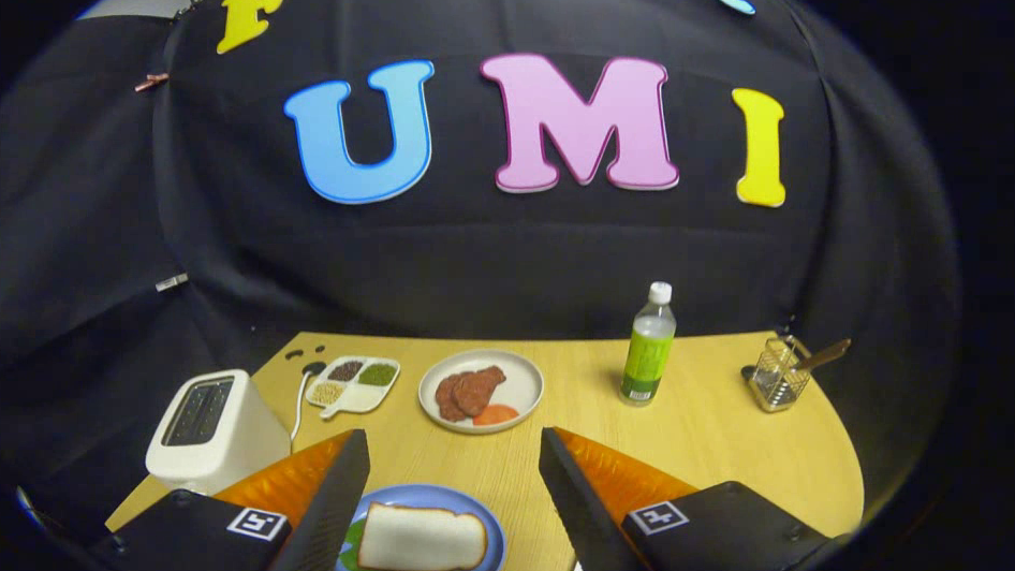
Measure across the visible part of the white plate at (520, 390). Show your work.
Physical size ~ 19.7 cm
Edge pixels: (418, 391), (542, 391)
Size in the image = 542 - 418 = 124 px
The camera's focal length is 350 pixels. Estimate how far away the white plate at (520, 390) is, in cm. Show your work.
Depth = focal length * physical size / size in the image = 350 * 19.7 / 124 = 55.6 cm
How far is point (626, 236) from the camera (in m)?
0.603
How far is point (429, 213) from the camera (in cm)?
65.1
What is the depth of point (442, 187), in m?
0.623
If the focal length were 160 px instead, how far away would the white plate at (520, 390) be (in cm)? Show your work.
Depth = focal length * physical size / size in the image = 160 * 19.7 / 124 = 25.4 cm
